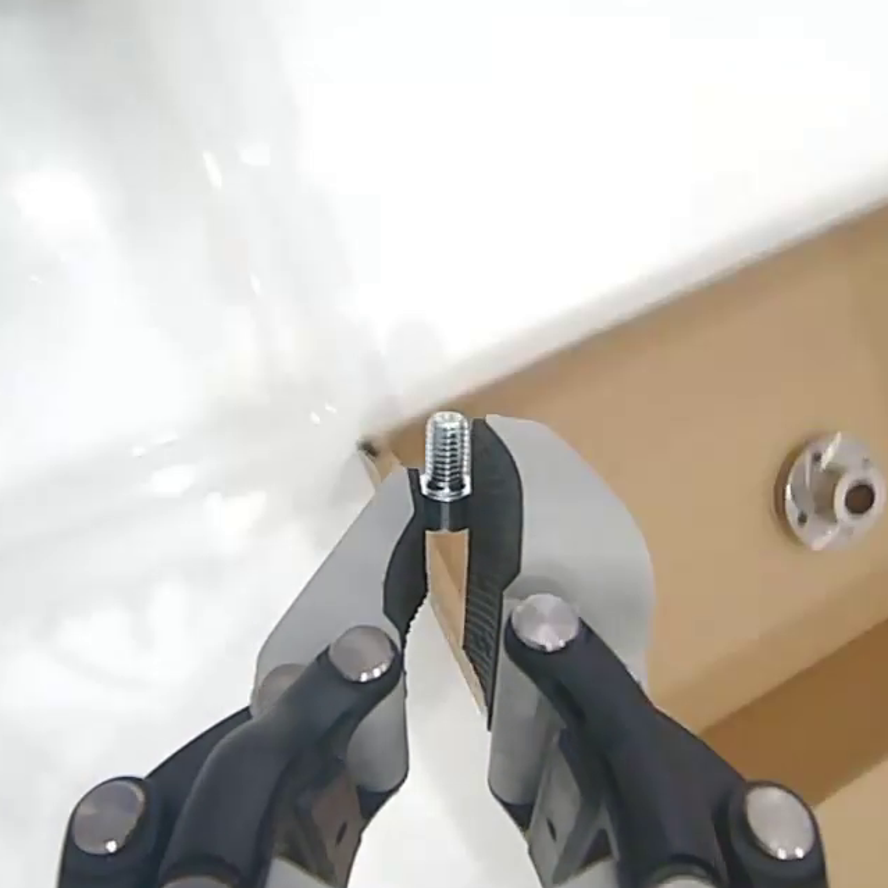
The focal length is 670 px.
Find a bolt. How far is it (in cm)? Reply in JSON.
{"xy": [448, 470], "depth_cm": 11.9}
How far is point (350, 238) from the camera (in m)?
0.26
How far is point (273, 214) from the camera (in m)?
0.25
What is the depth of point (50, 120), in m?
0.23
